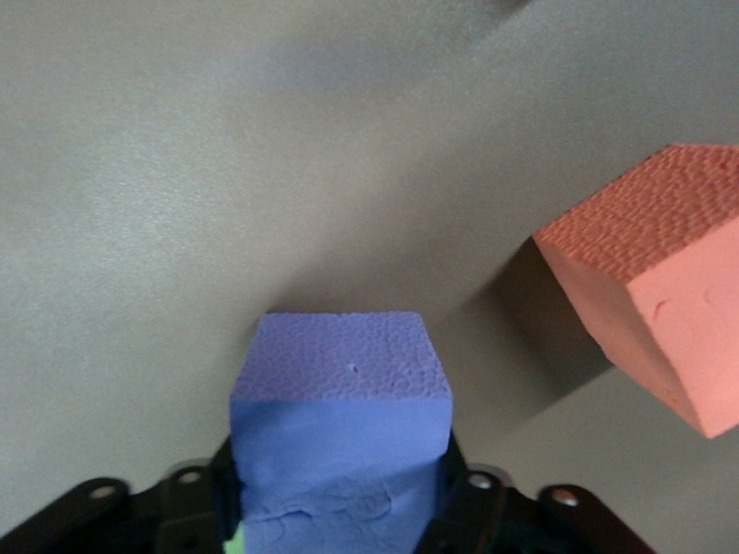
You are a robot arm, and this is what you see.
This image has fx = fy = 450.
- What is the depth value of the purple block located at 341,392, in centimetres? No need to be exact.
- Estimated at 12 centimetres.
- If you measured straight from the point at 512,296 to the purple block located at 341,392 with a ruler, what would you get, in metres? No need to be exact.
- Estimated: 0.09 metres.
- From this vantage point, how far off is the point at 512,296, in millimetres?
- Roughly 176 millimetres from the viewpoint.
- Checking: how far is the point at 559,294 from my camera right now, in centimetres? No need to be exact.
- Close to 18 centimetres.
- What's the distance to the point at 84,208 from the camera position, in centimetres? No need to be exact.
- I'd say 15 centimetres.
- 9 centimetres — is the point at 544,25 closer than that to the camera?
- no
